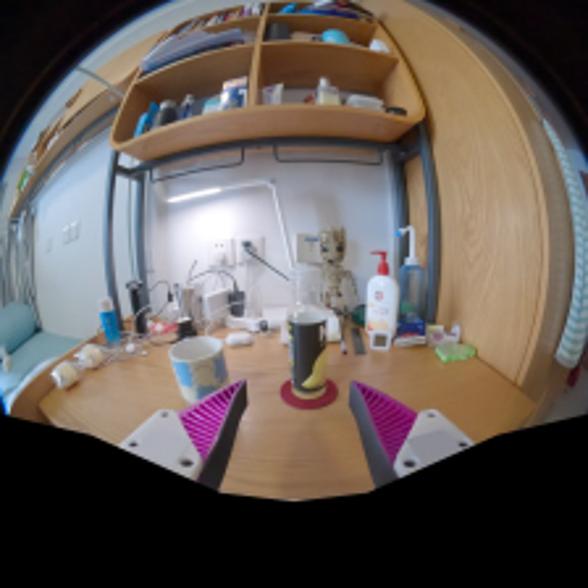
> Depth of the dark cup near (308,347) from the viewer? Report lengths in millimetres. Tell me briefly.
296 mm.
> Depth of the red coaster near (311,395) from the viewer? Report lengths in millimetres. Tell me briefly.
316 mm.
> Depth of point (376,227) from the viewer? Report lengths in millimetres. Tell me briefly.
689 mm.
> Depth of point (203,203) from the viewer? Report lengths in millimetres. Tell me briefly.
650 mm.
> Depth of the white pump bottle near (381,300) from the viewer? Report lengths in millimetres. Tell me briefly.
481 mm.
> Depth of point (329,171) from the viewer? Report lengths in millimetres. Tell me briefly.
647 mm.
